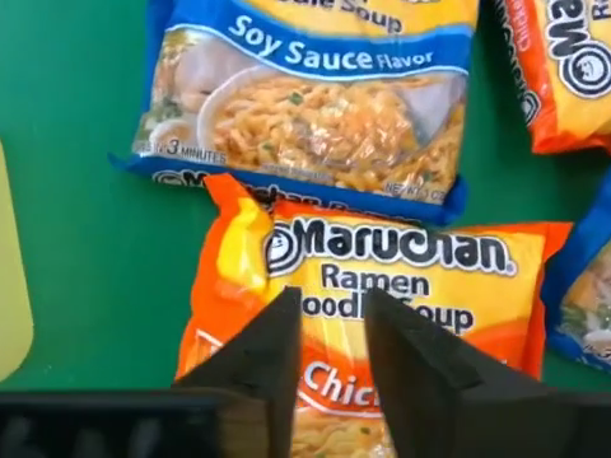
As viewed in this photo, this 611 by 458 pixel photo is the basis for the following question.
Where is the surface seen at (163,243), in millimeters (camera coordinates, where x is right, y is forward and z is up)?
(-60, 173, -6)

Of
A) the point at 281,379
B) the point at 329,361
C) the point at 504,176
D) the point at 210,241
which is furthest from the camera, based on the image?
the point at 504,176

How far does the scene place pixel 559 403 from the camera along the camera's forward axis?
39 mm

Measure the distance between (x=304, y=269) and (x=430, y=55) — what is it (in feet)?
0.324

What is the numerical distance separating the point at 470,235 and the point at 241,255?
3.33 inches

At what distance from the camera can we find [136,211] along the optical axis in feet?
0.571

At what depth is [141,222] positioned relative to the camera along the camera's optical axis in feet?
0.569

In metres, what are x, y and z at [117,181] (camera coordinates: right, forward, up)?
(-0.081, 0.176, 0.021)

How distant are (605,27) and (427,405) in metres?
0.184

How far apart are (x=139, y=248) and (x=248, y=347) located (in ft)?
0.386

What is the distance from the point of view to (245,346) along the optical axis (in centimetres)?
7.2

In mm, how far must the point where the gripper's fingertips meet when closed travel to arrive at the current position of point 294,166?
62

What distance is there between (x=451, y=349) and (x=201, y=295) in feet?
0.340

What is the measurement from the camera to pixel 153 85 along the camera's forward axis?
161mm

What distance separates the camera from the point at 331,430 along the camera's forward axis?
13.7 centimetres

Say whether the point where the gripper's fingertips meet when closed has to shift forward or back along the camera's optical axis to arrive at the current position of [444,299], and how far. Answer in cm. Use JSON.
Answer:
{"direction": "forward", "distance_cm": 3.6}

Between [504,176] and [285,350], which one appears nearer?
[285,350]

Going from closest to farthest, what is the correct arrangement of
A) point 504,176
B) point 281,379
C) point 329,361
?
point 281,379, point 329,361, point 504,176

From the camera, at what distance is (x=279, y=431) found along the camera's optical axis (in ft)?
0.221

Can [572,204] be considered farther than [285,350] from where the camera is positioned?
Yes

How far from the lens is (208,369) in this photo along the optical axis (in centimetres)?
6.3

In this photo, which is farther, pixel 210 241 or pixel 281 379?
pixel 210 241

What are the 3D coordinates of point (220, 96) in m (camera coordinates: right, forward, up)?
(-0.031, 0.152, 0.049)

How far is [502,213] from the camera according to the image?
7.37 inches

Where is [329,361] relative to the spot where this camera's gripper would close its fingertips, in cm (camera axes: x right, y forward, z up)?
(0.0, 2.8, -2.4)

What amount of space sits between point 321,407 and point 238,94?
0.374 feet

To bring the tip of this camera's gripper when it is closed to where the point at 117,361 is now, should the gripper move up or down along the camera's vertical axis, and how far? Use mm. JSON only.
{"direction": "down", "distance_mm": 33}
